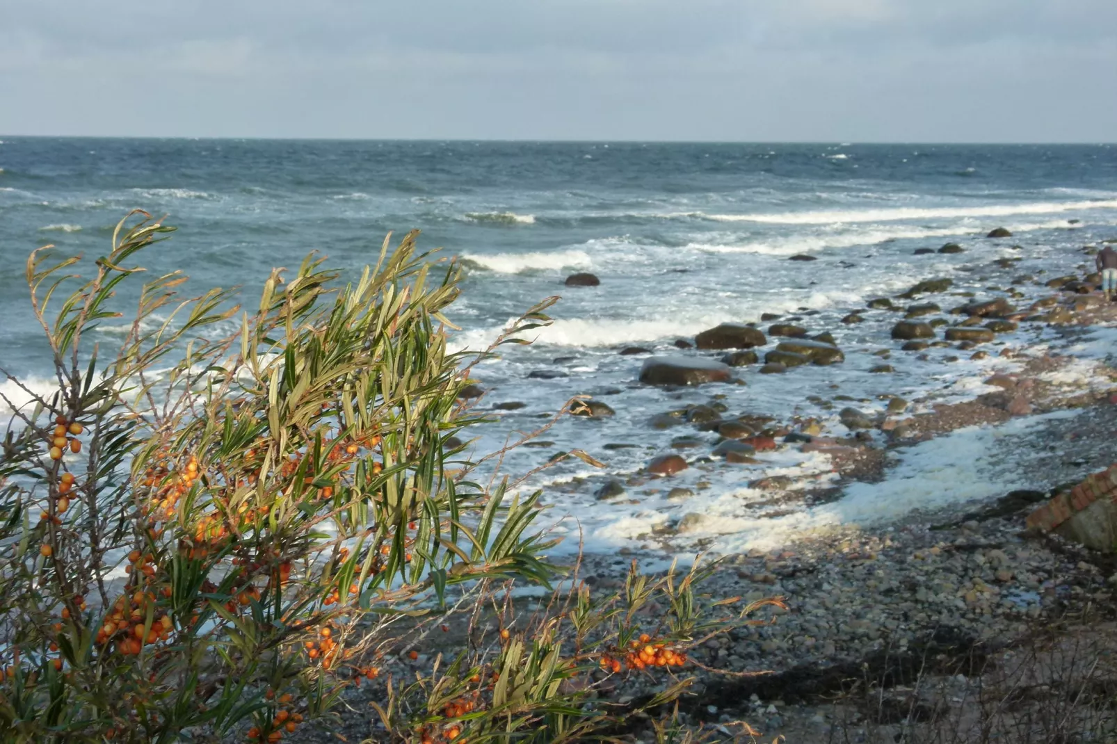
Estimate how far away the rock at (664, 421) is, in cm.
1099.2
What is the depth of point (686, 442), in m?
10.156
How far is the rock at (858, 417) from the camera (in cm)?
1057.8
